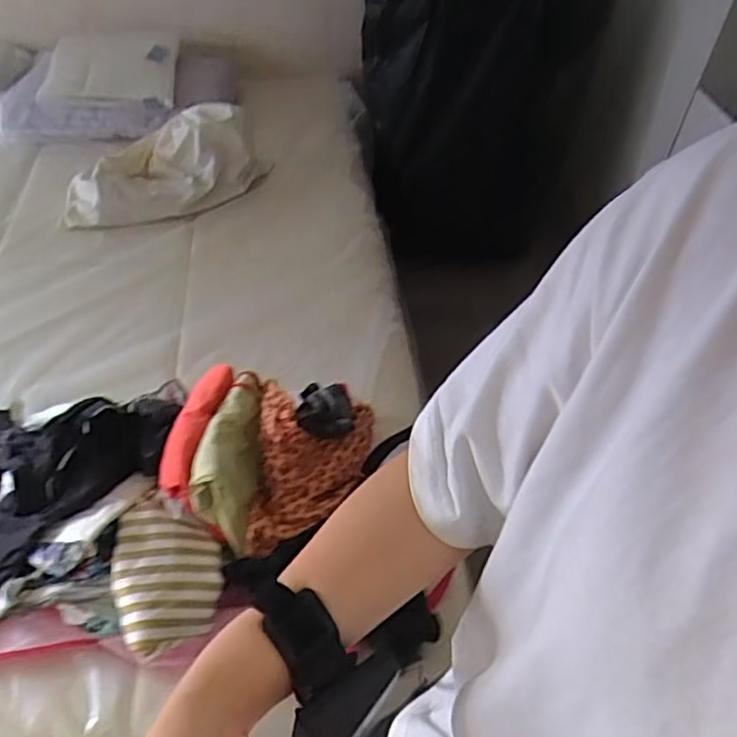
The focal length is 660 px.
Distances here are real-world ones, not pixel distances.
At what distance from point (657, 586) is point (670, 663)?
0.089 ft

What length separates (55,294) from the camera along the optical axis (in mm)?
1427

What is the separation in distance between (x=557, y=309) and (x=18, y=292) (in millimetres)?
1381

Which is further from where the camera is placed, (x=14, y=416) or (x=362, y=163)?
(x=362, y=163)

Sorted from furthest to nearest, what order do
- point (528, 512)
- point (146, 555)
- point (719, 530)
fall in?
point (146, 555) → point (528, 512) → point (719, 530)

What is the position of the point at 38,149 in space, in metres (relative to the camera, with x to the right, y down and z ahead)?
(-0.948, -0.629, 1.905)

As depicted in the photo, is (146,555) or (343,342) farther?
(343,342)

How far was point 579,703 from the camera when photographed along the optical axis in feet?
0.91

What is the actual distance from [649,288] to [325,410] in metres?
0.83

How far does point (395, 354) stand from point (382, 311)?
0.439 ft

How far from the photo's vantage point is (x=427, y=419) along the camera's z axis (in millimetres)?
445

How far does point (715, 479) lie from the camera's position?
0.23m

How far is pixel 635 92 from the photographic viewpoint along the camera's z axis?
2.57 m

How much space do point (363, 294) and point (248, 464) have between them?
27.24 inches

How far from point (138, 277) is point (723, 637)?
1.48 m

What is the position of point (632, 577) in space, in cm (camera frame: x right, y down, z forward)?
(10.1, 8.0, 25.3)

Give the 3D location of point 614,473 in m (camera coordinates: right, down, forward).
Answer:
(0.097, 0.042, 0.261)

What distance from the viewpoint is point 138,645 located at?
0.80 m

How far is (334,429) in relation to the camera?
1.06 m

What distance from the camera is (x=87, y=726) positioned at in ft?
2.85

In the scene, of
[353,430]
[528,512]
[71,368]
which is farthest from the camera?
[71,368]

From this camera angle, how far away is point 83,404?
98.4cm

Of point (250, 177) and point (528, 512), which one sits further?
point (250, 177)
